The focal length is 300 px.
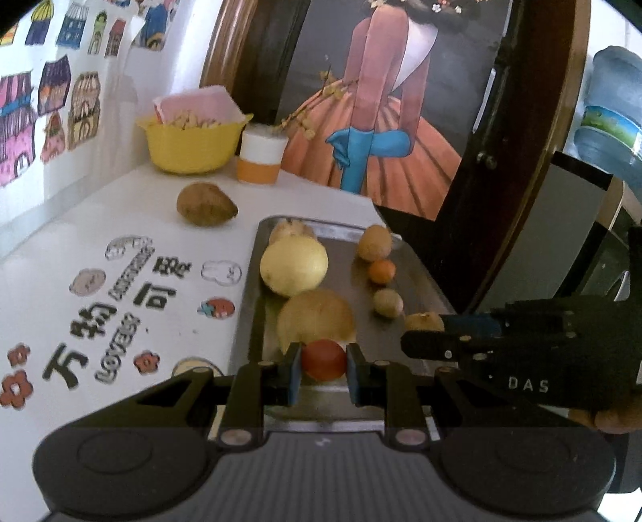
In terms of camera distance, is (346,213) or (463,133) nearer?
(346,213)

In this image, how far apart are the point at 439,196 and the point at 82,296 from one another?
38.94 inches

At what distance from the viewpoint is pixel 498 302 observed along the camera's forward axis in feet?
2.570

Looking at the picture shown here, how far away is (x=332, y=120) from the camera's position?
0.769 metres

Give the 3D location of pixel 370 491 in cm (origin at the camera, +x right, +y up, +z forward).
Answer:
(0.8, -3.6, 4.1)

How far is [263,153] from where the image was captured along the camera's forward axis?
1.549ft

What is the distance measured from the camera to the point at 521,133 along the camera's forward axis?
0.704 metres

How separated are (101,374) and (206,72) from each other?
24.29 inches

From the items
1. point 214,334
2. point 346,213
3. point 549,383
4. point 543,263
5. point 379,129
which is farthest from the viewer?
point 379,129

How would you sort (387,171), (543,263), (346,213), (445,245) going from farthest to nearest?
(445,245) → (387,171) → (543,263) → (346,213)

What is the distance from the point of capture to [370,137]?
2.638ft

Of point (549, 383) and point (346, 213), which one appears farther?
point (346, 213)

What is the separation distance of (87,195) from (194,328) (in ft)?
1.042

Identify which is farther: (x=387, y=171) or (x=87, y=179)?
(x=387, y=171)

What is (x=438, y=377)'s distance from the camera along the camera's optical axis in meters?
0.093

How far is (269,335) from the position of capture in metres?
0.225

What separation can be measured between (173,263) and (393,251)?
280mm

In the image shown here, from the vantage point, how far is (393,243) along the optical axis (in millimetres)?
412

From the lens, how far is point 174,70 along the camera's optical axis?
1.530ft

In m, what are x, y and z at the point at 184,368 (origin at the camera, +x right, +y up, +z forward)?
(-0.092, -0.059, 0.175)

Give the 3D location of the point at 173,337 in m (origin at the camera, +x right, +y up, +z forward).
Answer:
(-0.109, -0.042, 0.193)

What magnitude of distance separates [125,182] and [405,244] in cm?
45.3

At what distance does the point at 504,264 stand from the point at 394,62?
0.681m
